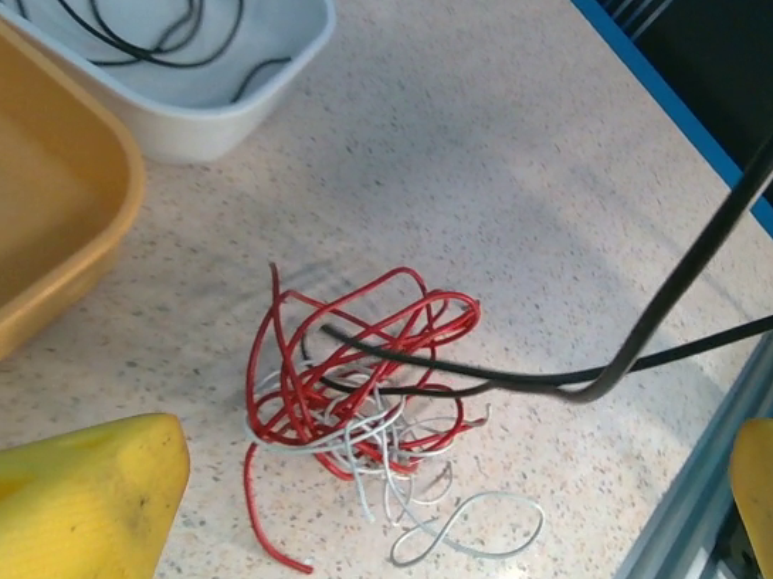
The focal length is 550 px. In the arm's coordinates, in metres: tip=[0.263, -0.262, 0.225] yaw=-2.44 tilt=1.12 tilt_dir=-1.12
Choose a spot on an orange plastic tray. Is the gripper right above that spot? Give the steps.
Orange plastic tray: pixel (70, 168)
Where the gripper would land: (242, 547)
Gap right in the picture ≈ -0.124 m
Gap up in the picture ≈ 0.163 m
Picture right, in the arm's axes = (cos(yaw), sin(yaw)) = (cos(-2.44), sin(-2.44)) = (-0.764, -0.645)
Picture up, in the arm's axes = (-sin(yaw), cos(yaw)) = (0.645, -0.764)
Move = gap right × picture right + gap up × picture up = -0.124 × (-0.764, -0.645) + 0.163 × (0.645, -0.764) = (0.200, -0.045) m
Goal = tip + move = (0.263, -0.262) + (0.200, -0.045) = (0.463, -0.307) m
Length of the move = √(0.200² + (-0.045)²) = 0.205 m
Lined up (within 0.02 m)? 0.205 ≥ 0.02, so no
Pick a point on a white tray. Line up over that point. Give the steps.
White tray: pixel (183, 119)
Where the gripper would land: (242, 547)
Gap right in the picture ≈ -0.077 m
Gap up in the picture ≈ 0.177 m
Picture right, in the arm's axes = (cos(yaw), sin(yaw)) = (cos(-2.44), sin(-2.44)) = (-0.764, -0.645)
Picture up, in the arm's axes = (-sin(yaw), cos(yaw)) = (0.645, -0.764)
Move = gap right × picture right + gap up × picture up = -0.077 × (-0.764, -0.645) + 0.177 × (0.645, -0.764) = (0.173, -0.086) m
Goal = tip + move = (0.263, -0.262) + (0.173, -0.086) = (0.436, -0.348) m
Length of the move = √(0.173² + (-0.086)²) = 0.193 m
Lined up to begin with (within 0.02 m)? 0.193 ≥ 0.02, so no
